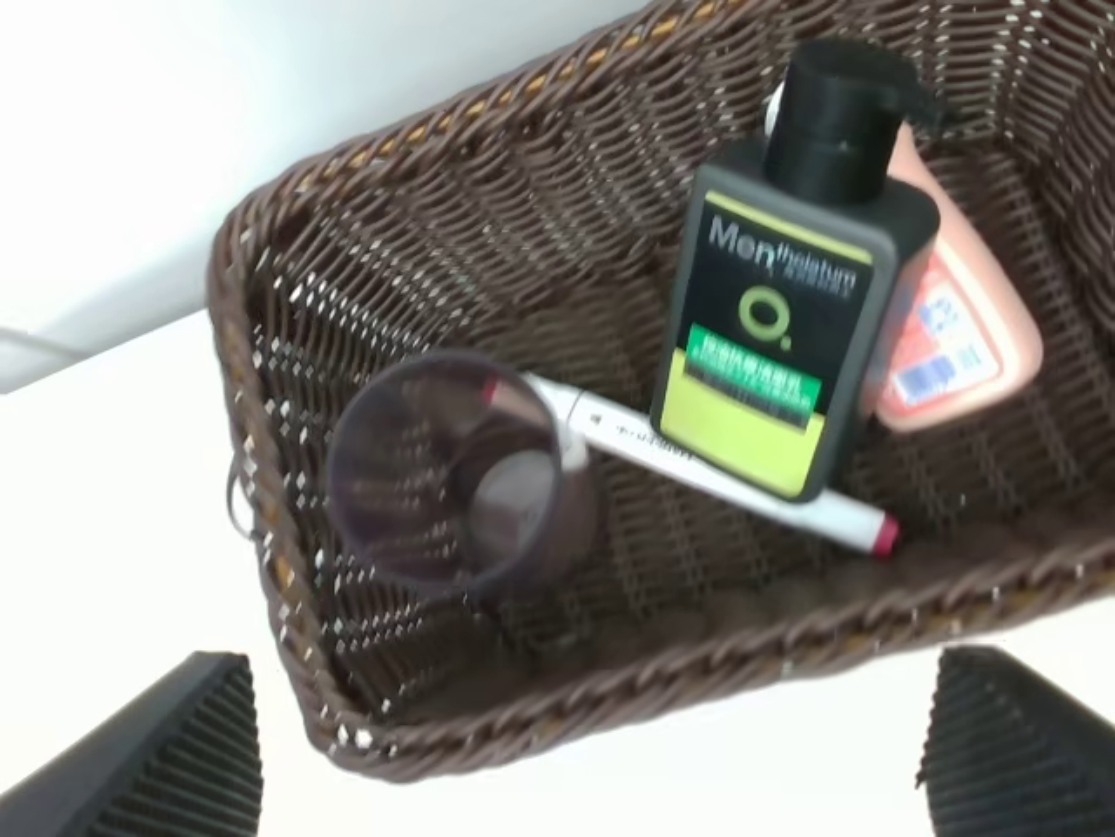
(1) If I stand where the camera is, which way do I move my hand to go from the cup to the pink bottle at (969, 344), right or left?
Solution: right
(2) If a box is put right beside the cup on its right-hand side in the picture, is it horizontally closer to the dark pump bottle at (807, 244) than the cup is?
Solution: yes
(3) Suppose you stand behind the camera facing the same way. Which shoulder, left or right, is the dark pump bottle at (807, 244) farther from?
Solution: left
